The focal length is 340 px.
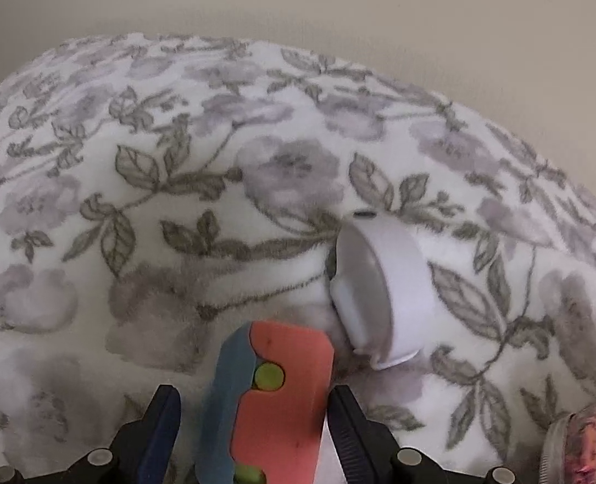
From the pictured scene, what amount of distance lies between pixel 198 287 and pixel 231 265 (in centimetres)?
1.9

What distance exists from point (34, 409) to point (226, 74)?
289mm

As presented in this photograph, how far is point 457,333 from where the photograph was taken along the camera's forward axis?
14.8 centimetres

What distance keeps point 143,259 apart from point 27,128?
0.23m

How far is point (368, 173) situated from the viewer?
20.5cm

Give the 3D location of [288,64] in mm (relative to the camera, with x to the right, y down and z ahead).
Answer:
(-3, -172, 294)

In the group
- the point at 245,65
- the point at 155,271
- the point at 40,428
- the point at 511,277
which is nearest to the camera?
the point at 40,428

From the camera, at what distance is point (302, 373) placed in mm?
106

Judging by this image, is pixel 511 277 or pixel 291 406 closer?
pixel 291 406

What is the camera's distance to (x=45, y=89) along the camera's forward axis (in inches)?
11.05

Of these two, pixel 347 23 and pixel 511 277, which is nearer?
pixel 511 277

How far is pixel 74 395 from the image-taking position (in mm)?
109

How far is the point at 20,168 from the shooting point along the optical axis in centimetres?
19.7

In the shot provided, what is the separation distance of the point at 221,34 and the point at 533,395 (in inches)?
17.65

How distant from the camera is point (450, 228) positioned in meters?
0.18

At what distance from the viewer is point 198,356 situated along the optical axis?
0.13 meters

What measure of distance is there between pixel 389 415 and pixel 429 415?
0.02 meters

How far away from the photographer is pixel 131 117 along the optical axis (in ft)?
0.76

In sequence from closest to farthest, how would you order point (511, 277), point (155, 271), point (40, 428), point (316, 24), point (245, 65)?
point (40, 428) → point (155, 271) → point (511, 277) → point (245, 65) → point (316, 24)

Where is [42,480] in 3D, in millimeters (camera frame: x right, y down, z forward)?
(-63, 56, 49)

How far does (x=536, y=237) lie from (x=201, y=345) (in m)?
0.23

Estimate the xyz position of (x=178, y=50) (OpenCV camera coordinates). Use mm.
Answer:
(-120, -220, 316)

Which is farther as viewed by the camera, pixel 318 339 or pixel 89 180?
pixel 89 180
